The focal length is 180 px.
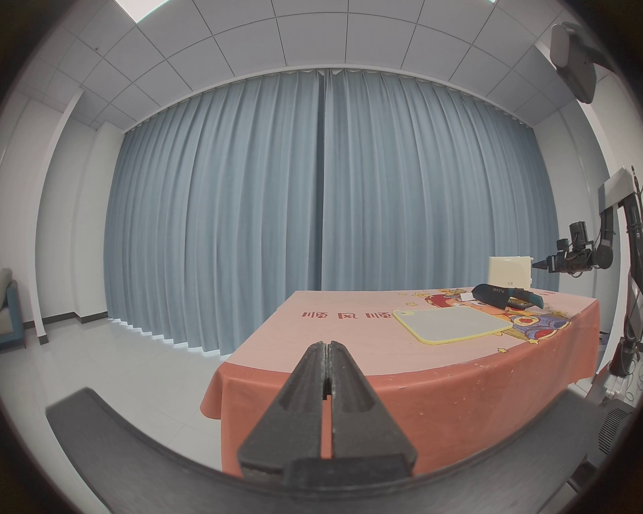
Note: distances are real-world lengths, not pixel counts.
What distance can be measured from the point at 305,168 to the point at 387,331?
50.19 inches

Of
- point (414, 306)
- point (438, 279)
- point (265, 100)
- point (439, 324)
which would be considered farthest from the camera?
point (265, 100)

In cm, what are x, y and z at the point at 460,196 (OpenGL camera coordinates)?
(120.2, 50.6, -120.9)

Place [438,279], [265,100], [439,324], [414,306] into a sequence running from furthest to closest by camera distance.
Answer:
1. [265,100]
2. [438,279]
3. [414,306]
4. [439,324]

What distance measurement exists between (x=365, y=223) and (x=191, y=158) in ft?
5.760

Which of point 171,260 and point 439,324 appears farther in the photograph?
point 171,260

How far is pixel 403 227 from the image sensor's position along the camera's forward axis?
4.040ft

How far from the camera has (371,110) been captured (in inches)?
49.45

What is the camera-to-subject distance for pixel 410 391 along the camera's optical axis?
0.541ft

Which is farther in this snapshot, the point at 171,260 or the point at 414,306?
the point at 171,260

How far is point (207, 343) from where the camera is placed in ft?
4.318

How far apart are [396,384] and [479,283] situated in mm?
1659

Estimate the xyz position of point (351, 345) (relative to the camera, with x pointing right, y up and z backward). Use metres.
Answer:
(0.053, -0.157, -0.281)

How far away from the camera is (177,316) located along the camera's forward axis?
1.332m

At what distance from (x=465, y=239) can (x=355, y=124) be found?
1350mm

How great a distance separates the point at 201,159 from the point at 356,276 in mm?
1758

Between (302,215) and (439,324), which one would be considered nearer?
(439,324)

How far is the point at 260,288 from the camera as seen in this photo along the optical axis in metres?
1.273

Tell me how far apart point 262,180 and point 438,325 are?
140.7cm

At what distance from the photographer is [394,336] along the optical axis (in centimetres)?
30.6

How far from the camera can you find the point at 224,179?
1.314 metres

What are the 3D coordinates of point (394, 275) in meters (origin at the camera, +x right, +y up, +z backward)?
(0.549, -0.152, -1.238)

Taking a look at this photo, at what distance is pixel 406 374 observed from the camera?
0.622 feet
